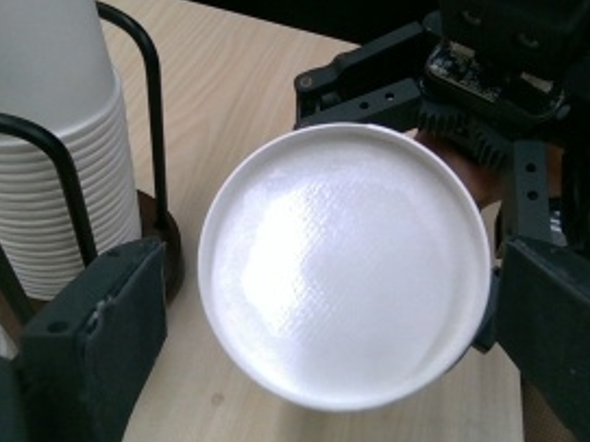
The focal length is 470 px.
**Question:** I'd like to know the distance between the spot at 329,425 and the spot at 1,160. (Unit: mm) A rough figure will do. Just the number.
**Answer:** 180

**Question:** I'd like to know the distance between the spot at 456,386 and the spot at 164,42. (Unit: mm) A rough figure will do. Just the number.
**Answer:** 382

**Question:** I'd like to know the distance between the spot at 251,33 and the spot at 142,218. (Unit: mm) A rough figure will do. Just the number.
**Answer:** 278

**Question:** How much distance separates the camera from the spot at 251,33, in mm? A rough figure will do. Just the number.
**Answer:** 479

